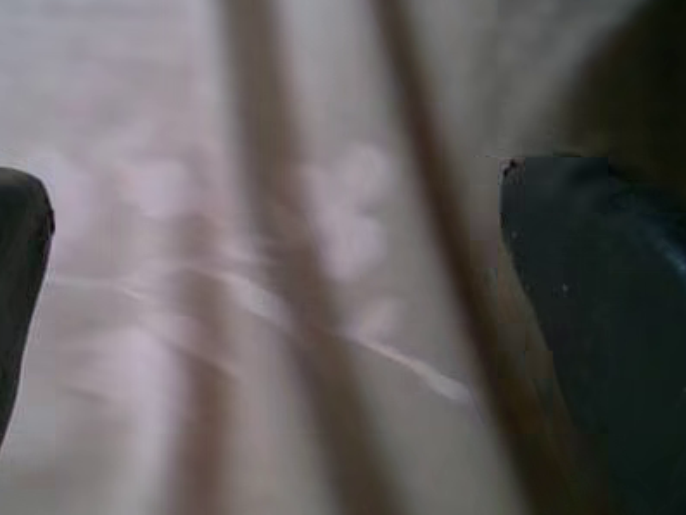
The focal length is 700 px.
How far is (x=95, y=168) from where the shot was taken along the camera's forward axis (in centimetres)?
21.5

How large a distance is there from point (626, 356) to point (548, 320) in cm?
1.7

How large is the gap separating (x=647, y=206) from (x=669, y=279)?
1.0 centimetres

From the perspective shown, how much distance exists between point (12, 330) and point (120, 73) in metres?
0.167

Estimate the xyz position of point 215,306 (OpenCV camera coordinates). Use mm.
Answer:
(-35, 13, 189)

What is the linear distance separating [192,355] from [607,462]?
0.404 ft

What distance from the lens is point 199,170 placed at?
210 millimetres

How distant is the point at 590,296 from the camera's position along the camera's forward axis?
0.265 feet

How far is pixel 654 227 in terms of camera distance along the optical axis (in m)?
0.073

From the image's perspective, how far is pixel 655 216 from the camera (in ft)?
0.242

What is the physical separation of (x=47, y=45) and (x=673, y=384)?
0.759 feet

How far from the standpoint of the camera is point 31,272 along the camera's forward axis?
9.1 cm

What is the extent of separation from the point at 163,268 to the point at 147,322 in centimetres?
1.7

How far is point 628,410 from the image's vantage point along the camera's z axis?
0.249 feet

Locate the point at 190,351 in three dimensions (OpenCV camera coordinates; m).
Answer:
(-0.040, 0.025, 0.183)

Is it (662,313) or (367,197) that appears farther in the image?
(367,197)

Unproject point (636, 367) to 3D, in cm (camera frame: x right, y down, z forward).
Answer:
(3.0, 1.1, 7.4)

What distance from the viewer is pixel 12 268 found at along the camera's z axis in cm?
8.1

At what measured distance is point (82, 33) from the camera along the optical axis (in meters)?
0.237
